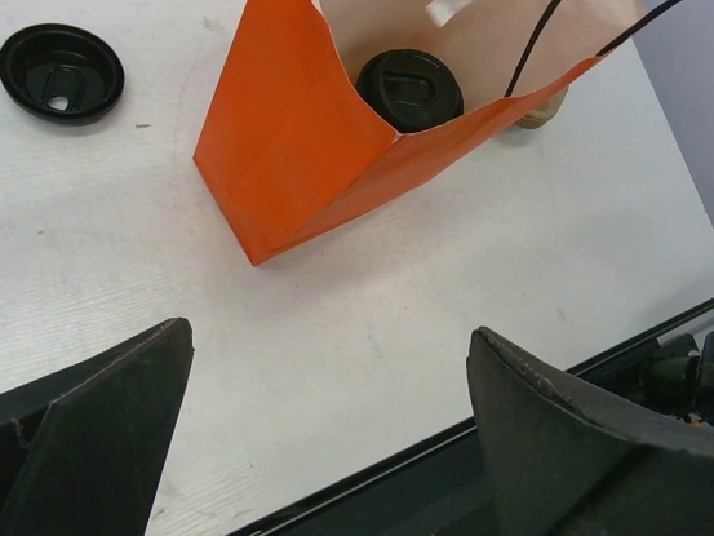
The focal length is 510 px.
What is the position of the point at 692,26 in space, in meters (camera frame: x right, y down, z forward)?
(0.481, -0.346, 0.736)

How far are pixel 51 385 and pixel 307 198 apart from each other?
223 millimetres

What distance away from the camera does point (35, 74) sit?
0.403 metres

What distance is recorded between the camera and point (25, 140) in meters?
0.395

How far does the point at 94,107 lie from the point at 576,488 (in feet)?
1.437

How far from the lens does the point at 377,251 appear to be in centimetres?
50.0

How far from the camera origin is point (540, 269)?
0.580 meters

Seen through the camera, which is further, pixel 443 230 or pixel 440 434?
pixel 443 230

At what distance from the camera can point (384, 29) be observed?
1.232 feet

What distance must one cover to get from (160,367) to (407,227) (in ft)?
1.355

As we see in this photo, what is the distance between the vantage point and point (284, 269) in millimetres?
458

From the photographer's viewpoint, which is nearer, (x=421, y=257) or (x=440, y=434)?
(x=440, y=434)

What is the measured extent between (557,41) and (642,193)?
0.423m

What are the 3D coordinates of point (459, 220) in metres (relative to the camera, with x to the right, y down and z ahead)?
(0.109, -0.051, 0.549)

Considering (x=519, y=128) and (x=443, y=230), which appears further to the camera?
(x=519, y=128)

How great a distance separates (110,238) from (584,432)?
0.406 m

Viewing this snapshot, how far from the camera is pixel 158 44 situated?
1.505ft

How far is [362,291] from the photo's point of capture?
0.483m

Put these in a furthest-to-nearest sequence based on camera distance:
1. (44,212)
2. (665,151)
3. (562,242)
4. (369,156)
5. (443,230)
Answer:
(665,151), (562,242), (443,230), (44,212), (369,156)

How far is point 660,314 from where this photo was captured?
646 mm

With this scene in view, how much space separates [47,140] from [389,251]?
0.313 metres

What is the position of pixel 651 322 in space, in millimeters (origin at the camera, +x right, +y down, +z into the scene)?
(367, 68, 636)

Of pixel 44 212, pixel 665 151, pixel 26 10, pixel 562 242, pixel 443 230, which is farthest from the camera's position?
pixel 665 151
